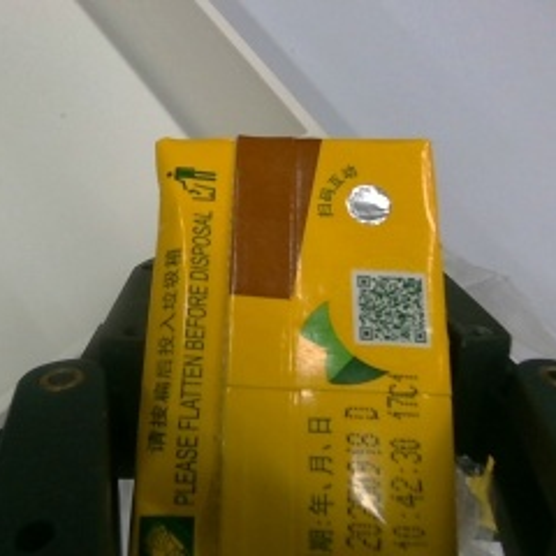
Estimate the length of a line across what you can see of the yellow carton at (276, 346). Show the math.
Real size ≈ 4.4 cm
Opposite edges: (149, 346), (445, 346)
Size in the image = 445 - 149 = 296 px
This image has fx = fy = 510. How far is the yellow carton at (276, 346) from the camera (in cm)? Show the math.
Depth = focal length · real size / size in the image = 510 · 4.4 / 296 = 7.6 cm
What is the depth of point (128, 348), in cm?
7.7
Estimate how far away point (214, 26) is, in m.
0.199
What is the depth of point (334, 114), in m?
0.280
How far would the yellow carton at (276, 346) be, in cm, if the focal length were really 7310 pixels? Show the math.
Depth = focal length · real size / size in the image = 7310 · 4.4 / 296 = 108.7 cm
